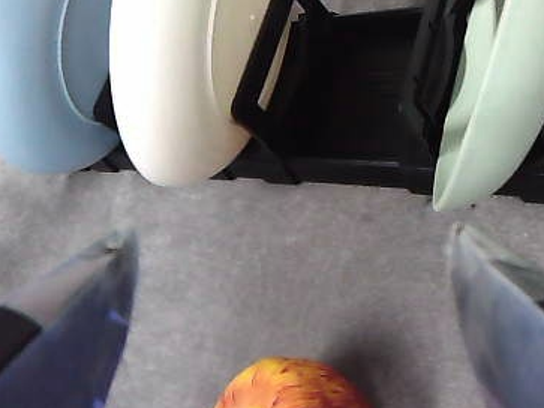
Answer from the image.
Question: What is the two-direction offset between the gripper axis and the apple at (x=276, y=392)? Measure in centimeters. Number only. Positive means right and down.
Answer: -0.9, 13.4

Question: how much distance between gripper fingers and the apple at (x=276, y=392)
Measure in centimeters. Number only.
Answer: 17.5

